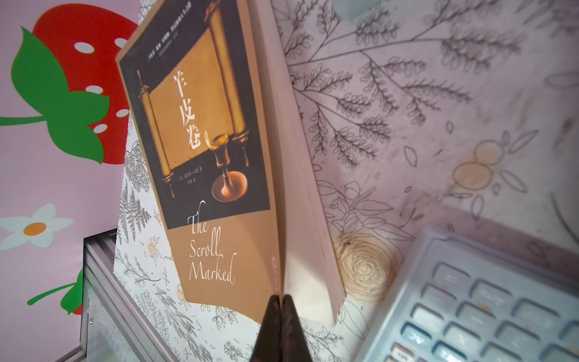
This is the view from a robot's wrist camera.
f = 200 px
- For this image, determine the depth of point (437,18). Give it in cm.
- About 8.4 cm.
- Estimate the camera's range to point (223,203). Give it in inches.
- Depth: 5.5 in.
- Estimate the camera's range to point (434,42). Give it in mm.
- Estimated at 86 mm.
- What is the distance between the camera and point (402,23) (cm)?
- Approximately 9.0 cm.
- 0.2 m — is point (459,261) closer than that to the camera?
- Yep.
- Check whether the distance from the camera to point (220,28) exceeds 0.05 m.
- Yep.
